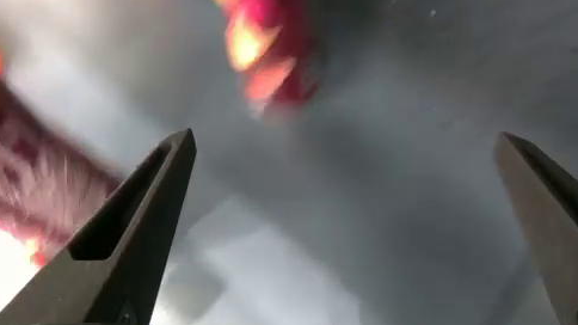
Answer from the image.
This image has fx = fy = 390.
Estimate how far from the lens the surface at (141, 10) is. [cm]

Around 41.2 centimetres.

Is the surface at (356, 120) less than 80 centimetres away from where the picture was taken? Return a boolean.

True

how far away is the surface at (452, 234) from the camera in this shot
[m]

Around 0.276 metres.

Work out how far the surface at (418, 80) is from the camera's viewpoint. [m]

Around 0.315 metres.

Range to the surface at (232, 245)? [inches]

Around 12.8 inches.

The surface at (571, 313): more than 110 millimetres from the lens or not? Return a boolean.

False

